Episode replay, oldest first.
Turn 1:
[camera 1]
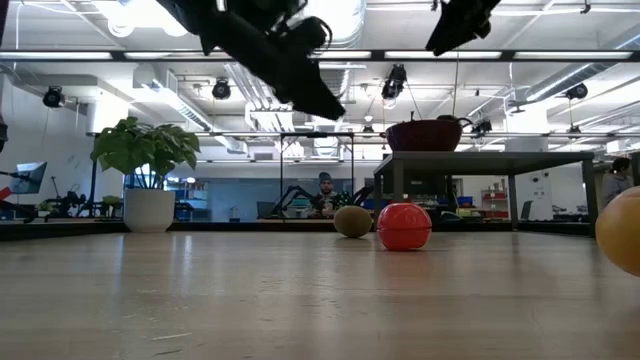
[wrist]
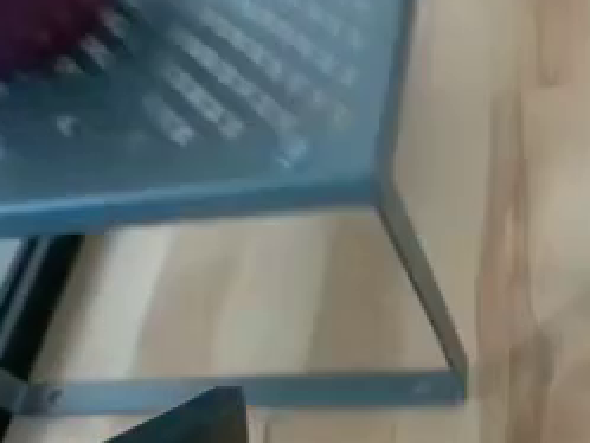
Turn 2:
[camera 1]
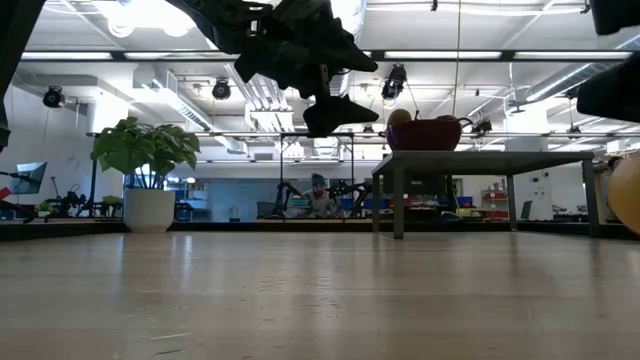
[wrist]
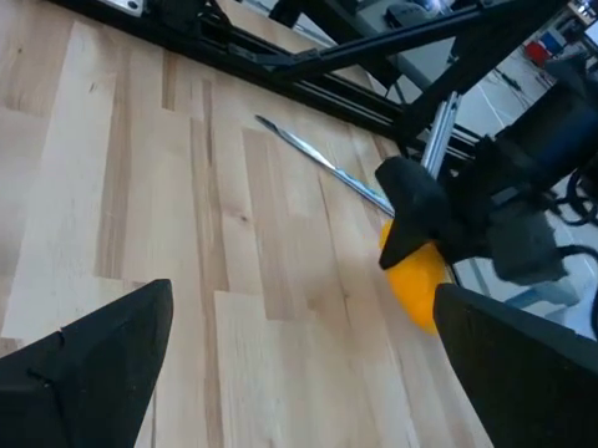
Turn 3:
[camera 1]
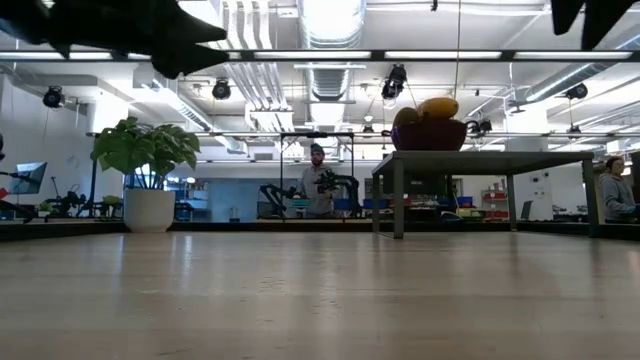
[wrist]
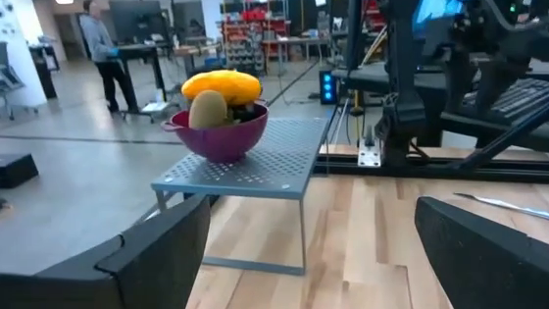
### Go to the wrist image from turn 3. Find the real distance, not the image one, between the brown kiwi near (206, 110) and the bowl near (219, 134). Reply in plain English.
The distance from the brown kiwi near (206, 110) to the bowl near (219, 134) is 6 cm.

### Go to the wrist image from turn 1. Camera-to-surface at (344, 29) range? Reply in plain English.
The surface at (344, 29) is at a depth of 24 cm.

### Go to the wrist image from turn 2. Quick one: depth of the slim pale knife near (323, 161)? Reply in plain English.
The depth of the slim pale knife near (323, 161) is 48 cm.

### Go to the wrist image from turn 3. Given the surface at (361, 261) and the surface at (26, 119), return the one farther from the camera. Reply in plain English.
Of the surface at (361, 261) and the surface at (26, 119), the one with the larger depth is the surface at (26, 119).

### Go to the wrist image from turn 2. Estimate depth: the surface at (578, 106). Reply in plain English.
The surface at (578, 106) appears at a camera distance of 29 cm.

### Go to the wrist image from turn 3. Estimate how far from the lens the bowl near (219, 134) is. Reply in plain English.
Relative to the camera, the bowl near (219, 134) sits at a depth of 42 cm.

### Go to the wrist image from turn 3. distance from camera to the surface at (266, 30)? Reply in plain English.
The z-distance from the camera to the surface at (266, 30) is 477 cm.

